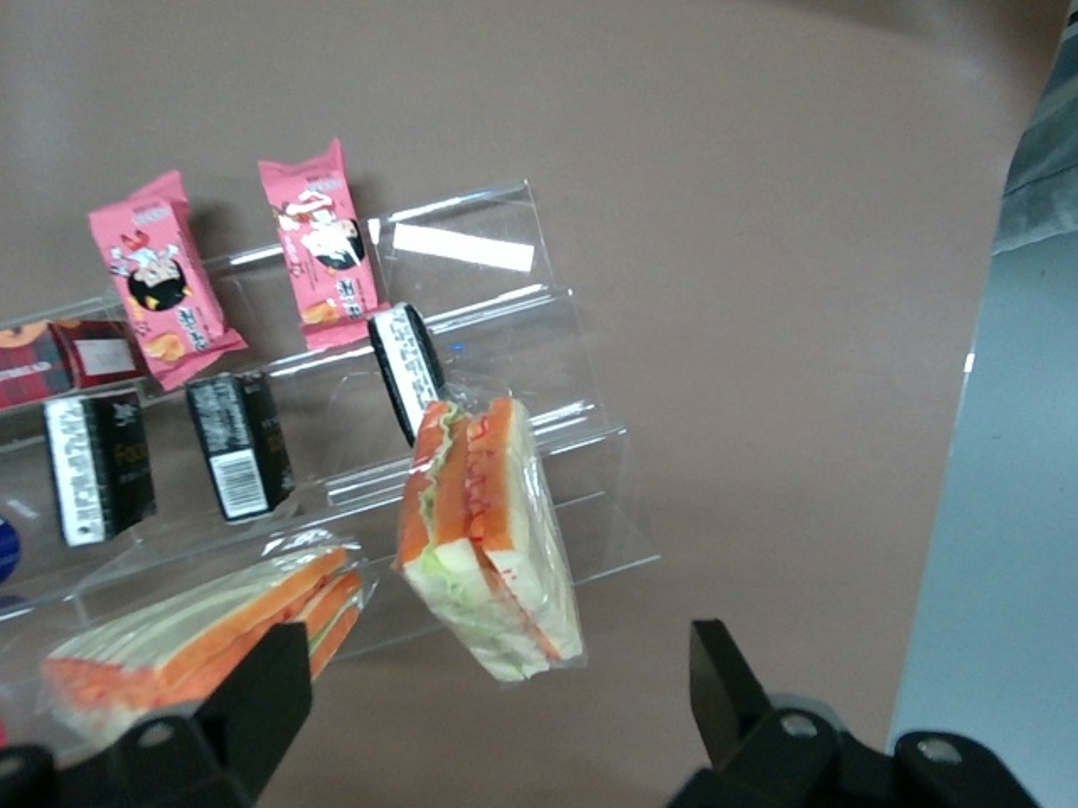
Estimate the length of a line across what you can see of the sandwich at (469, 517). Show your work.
Physical span ≈ 14.7 cm
Edges: (439, 403), (514, 681)
Span in pixels = √((514 - 439)² + (681 - 403)²) = 288 px
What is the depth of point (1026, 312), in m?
1.301
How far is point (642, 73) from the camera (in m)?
0.475
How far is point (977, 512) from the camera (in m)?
1.329
